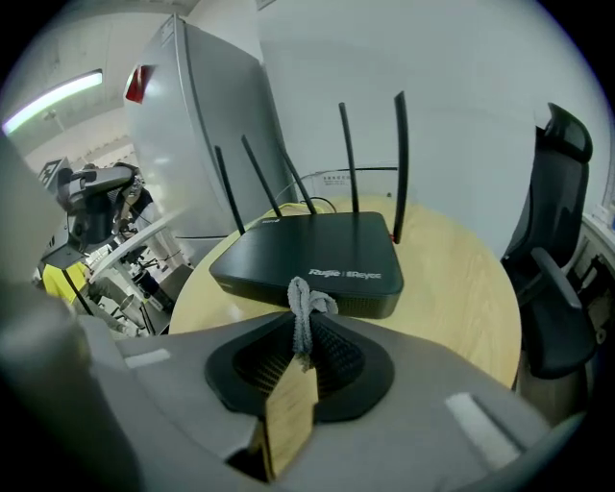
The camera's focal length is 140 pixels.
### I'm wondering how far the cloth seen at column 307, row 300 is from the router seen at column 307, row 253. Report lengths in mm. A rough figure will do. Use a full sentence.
From the router seen at column 307, row 253 to the cloth seen at column 307, row 300 it is 68 mm.

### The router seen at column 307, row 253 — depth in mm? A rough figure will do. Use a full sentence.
The camera sees the router seen at column 307, row 253 at a depth of 167 mm.

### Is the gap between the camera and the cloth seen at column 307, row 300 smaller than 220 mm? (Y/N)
Y

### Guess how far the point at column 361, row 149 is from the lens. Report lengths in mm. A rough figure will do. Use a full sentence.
The camera is separated from the point at column 361, row 149 by 383 mm.

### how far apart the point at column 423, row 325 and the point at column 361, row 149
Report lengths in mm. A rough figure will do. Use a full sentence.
Taking depth into account, the point at column 423, row 325 and the point at column 361, row 149 are 459 mm apart.

